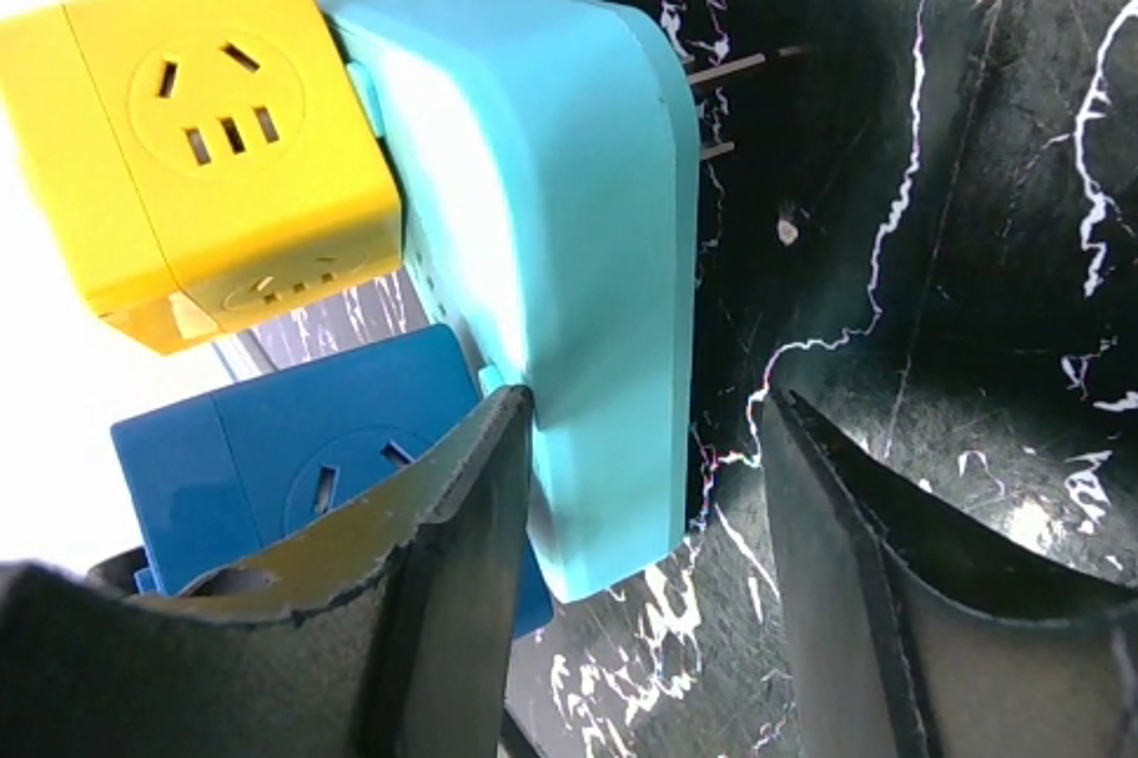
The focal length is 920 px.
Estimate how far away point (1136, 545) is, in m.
0.12
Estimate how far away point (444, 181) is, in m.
0.14
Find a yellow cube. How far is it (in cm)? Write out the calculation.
Pixel: (207, 165)
Edge pixels: (44, 205), (349, 85)
Span in the image = sqrt((349 - 44)^2 + (205 - 85)^2) = 328 px
Real span: about 5.6 cm
Depth = focal length * real span / span in the image = 920 * 5.6 / 328 = 15.7 cm
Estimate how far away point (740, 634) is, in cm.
21.0
